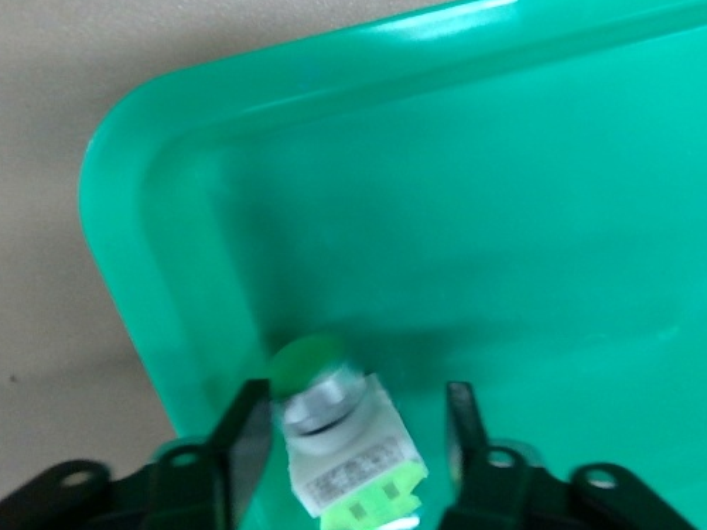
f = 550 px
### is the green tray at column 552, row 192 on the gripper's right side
Yes.

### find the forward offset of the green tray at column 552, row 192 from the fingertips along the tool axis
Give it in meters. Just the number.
0.020

